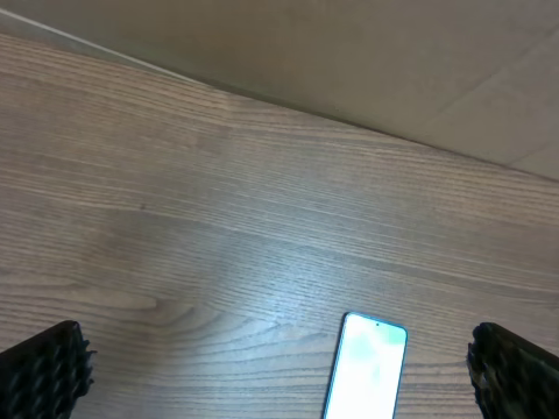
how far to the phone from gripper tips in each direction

11.0 cm right, then 25.2 cm down, then 22.8 cm forward

